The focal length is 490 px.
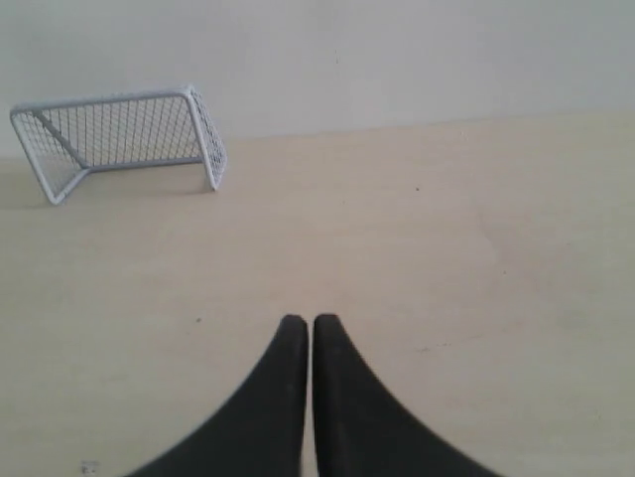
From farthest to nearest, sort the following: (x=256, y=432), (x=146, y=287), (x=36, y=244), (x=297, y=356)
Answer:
(x=36, y=244)
(x=146, y=287)
(x=297, y=356)
(x=256, y=432)

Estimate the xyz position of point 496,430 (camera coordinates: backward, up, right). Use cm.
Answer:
(-28.4, -12.2, 10.4)

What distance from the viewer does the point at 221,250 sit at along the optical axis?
0.472 metres

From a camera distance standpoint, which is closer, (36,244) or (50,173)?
(36,244)

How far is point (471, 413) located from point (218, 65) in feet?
1.712

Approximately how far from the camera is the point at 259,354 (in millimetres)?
355

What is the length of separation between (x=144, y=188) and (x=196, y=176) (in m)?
0.065

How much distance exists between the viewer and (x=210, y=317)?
39.5 cm

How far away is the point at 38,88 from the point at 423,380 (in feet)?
2.124

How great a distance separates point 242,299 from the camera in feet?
1.340

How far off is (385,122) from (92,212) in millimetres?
389

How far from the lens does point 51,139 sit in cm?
61.2

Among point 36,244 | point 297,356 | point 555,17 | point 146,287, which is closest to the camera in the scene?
point 297,356

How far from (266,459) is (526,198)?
0.476 metres

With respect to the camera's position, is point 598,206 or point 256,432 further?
point 598,206

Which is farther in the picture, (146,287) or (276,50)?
(276,50)

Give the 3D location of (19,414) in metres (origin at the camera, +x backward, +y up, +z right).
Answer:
(-0.334, -0.133, -0.201)

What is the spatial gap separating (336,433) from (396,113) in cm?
62.8

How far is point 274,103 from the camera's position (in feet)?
2.194

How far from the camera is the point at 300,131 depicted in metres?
0.688

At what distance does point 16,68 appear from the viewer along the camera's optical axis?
0.668 metres

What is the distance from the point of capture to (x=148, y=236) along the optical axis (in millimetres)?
511

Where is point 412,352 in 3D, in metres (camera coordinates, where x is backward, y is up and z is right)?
(-0.339, -0.092, 0.066)
